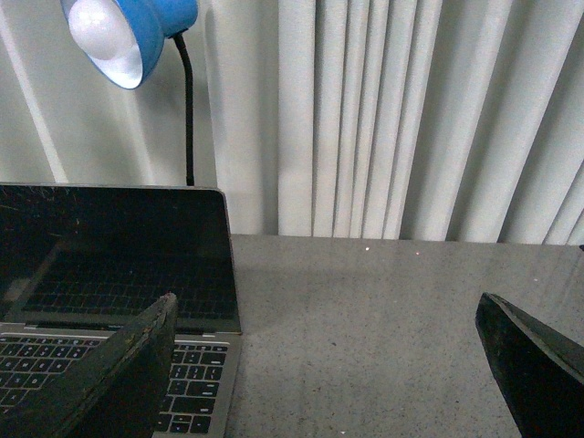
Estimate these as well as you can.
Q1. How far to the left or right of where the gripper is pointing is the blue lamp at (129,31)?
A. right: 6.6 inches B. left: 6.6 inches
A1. B.

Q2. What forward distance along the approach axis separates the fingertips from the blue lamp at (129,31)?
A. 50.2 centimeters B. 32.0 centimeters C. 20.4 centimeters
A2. B.

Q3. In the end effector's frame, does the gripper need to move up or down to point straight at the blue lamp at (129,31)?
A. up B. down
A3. A.

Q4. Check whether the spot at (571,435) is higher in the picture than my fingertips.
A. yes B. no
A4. B.

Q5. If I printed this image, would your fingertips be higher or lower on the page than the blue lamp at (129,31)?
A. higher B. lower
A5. B.

